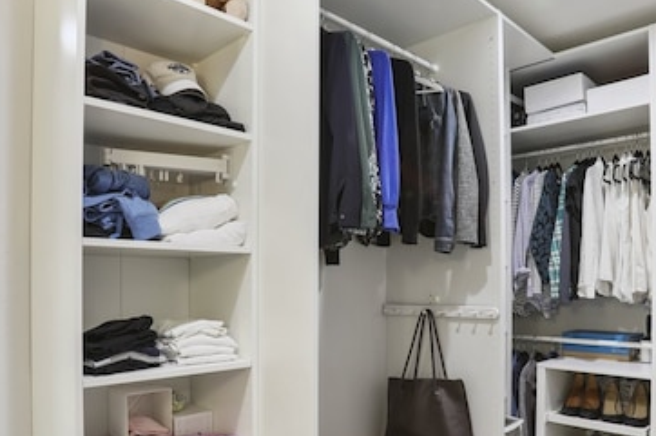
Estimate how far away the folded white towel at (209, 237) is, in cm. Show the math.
Edge pixels: (163, 237), (245, 237)
Real size ~ 22.6 cm
Size in pixels = 245 - 163 = 82 px
Focal length ~ 560 px
Depth = focal length * real size / size in pixels = 560 * 22.6 / 82 = 154.3 cm
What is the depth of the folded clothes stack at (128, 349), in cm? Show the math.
Edge pixels: (82, 351), (158, 339)
Real size ~ 19.5 cm
Size in pixels = sqrt((158 - 82)**2 + (351 - 339)**2) = 77 px
Depth = focal length * real size / size in pixels = 560 * 19.5 / 77 = 141.8 cm
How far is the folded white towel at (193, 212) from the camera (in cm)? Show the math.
Edge pixels: (158, 220), (237, 207)
Real size ~ 21.9 cm
Size in pixels = sqrt((237 - 158)**2 + (220 - 207)**2) = 80 px
Depth = focal length * real size / size in pixels = 560 * 21.9 / 80 = 153.3 cm
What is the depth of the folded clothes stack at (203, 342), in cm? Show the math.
Edge pixels: (158, 348), (236, 341)
Real size ~ 21.5 cm
Size in pixels = sqrt((236 - 158)**2 + (348 - 341)**2) = 78 px
Depth = focal length * real size / size in pixels = 560 * 21.5 / 78 = 154.4 cm
